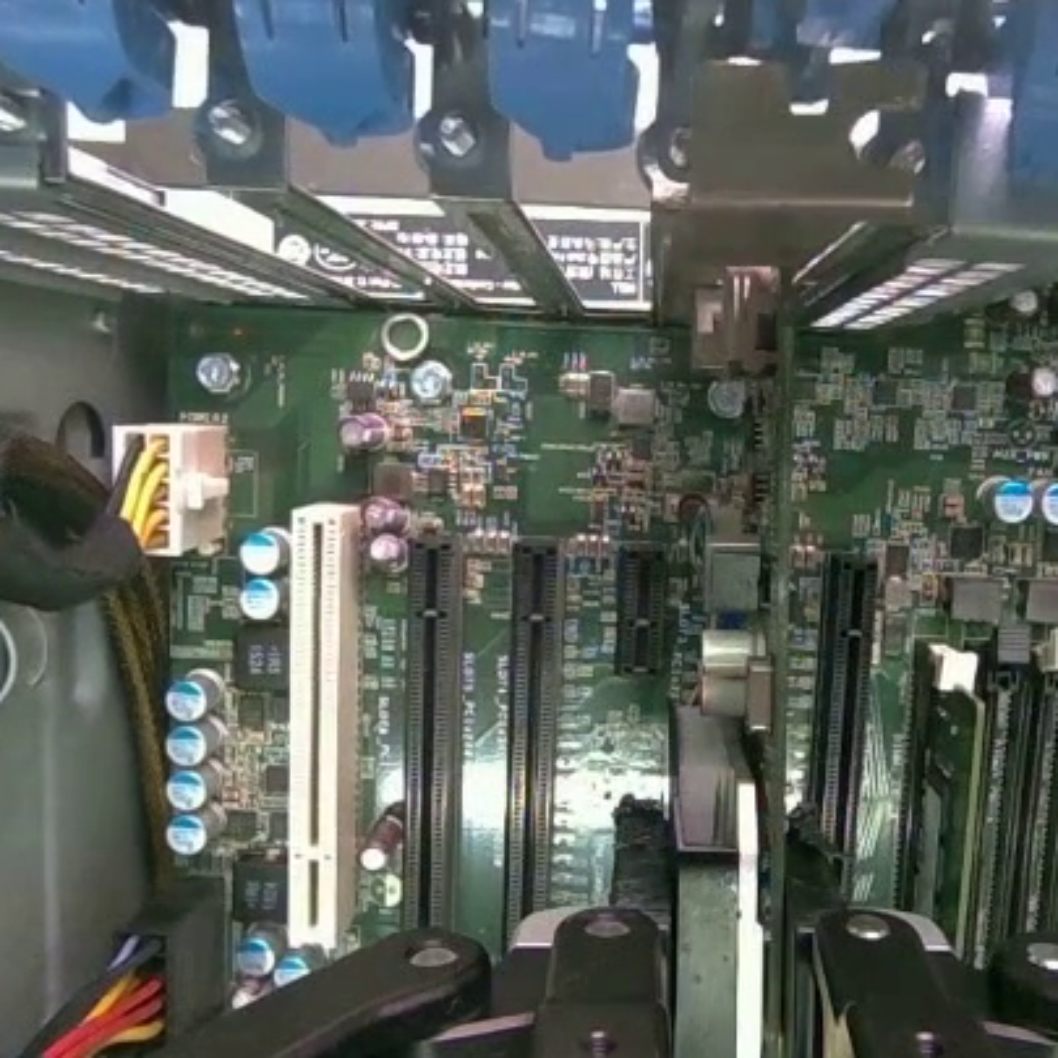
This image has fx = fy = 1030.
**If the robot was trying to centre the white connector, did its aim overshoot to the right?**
yes

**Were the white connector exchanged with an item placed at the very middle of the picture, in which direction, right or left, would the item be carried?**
left

